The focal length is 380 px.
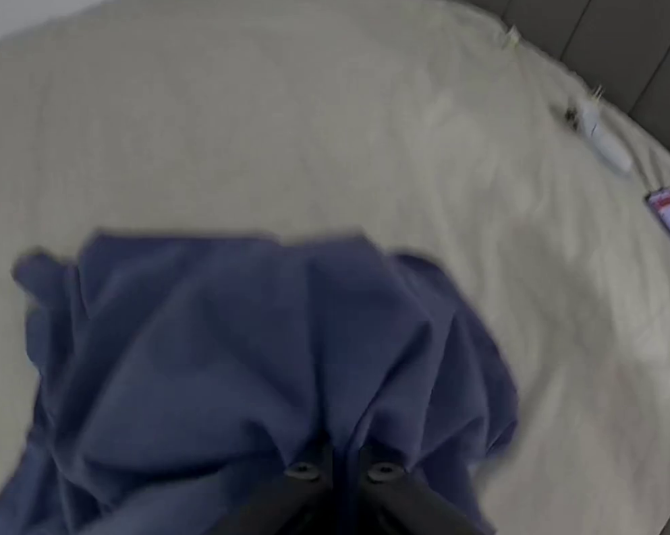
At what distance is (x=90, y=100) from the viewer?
1.118 ft

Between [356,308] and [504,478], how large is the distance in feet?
0.507

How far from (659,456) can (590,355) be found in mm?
112

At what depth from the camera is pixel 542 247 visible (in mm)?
308

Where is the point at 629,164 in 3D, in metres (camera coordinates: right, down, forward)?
(0.402, -0.145, 0.411)

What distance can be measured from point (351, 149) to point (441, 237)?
0.380ft

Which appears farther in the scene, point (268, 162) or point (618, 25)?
point (618, 25)

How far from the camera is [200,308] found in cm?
14.4

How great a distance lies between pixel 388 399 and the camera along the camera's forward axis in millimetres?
123

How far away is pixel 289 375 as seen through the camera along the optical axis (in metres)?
0.129

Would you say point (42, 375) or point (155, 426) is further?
point (42, 375)

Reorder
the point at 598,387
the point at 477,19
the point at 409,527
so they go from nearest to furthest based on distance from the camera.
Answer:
the point at 409,527
the point at 598,387
the point at 477,19

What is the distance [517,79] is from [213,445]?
0.609 m

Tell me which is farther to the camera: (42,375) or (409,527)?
(42,375)

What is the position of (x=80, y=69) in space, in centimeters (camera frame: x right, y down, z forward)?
(-33.5, -26.2, 38.8)

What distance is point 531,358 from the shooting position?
0.242m

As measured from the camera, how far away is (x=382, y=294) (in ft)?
0.462

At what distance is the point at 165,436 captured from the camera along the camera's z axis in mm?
128

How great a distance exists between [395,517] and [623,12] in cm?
71.9

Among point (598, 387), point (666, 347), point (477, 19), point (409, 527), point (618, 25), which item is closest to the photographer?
point (409, 527)

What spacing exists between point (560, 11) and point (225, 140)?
2.028 ft

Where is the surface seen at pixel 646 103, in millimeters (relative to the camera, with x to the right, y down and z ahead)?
(483, -263, 432)

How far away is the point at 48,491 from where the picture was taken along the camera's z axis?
0.454 ft
